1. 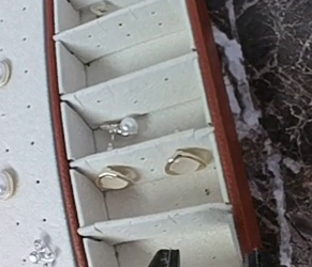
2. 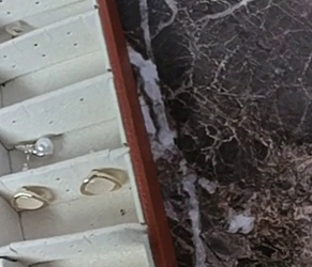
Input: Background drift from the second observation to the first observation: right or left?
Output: right
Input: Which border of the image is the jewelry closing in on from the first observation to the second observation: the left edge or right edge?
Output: left edge
